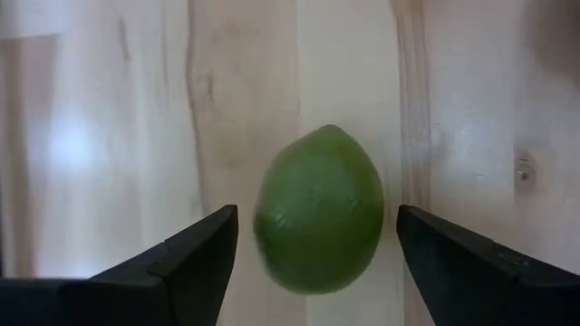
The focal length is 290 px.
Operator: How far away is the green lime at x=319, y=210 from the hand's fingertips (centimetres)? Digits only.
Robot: 1.6
